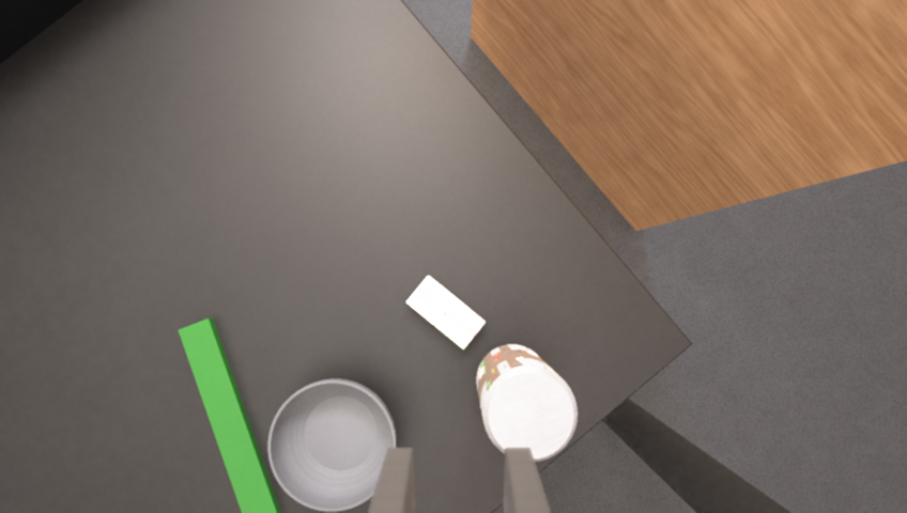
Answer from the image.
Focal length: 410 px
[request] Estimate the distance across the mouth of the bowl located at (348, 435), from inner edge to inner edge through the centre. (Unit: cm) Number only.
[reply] 11.8
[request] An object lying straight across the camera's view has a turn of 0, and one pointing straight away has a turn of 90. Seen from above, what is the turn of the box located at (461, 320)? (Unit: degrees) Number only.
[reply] 39
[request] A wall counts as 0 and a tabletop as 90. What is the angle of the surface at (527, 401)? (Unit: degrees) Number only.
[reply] 90
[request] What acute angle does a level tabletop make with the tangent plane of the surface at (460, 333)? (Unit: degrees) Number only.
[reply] 0
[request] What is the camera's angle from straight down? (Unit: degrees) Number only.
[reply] 3
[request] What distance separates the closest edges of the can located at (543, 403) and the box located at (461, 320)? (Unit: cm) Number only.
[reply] 2.3
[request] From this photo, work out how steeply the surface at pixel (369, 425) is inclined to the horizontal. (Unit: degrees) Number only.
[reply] 0
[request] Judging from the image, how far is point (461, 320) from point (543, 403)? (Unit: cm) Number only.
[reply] 12.5
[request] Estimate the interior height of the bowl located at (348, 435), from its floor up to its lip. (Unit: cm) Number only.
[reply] 3.1
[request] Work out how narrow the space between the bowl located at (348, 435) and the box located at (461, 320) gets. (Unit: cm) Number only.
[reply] 8.8
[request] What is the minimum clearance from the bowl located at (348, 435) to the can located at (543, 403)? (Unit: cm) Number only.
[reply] 8.7
